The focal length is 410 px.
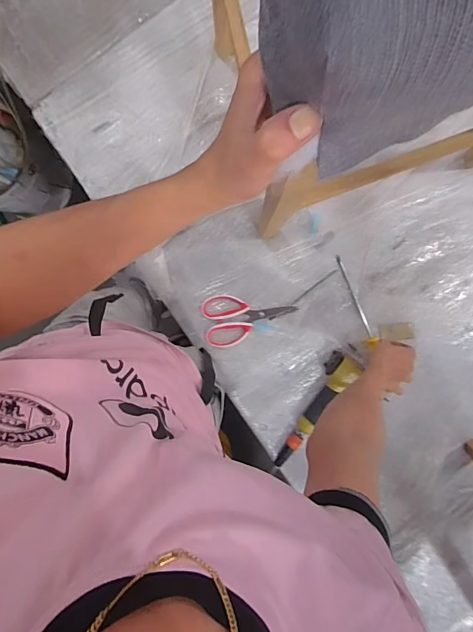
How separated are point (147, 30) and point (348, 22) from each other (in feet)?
2.646

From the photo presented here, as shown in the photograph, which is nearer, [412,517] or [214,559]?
[214,559]

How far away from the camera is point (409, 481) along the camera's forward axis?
850 millimetres

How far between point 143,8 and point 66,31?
0.513 feet

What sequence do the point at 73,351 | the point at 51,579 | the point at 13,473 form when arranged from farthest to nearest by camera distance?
the point at 73,351, the point at 13,473, the point at 51,579

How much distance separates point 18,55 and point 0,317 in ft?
2.465

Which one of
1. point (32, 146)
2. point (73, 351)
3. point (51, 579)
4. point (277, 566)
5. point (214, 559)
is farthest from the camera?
point (32, 146)

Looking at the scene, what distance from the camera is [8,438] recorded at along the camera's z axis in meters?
0.205

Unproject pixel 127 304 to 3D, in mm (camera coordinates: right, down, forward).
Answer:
(-205, -21, 778)

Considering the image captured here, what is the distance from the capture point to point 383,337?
83.2 cm

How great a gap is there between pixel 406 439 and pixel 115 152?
823mm

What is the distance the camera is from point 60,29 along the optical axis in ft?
2.637

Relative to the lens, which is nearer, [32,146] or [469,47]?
[469,47]

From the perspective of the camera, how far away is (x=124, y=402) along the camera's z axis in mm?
354

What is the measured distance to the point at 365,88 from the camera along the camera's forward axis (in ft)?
0.615

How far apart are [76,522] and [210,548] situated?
7.7cm

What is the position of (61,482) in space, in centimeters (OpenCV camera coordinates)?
(-8.7, 8.2, 20.4)

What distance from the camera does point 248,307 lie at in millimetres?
825

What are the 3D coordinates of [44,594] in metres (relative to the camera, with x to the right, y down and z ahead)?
(-0.076, 0.109, 0.162)

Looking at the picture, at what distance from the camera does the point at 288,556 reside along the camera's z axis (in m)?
0.257

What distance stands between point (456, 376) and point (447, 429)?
0.109 meters

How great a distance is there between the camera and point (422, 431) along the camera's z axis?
0.846 meters

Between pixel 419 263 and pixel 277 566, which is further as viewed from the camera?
pixel 419 263
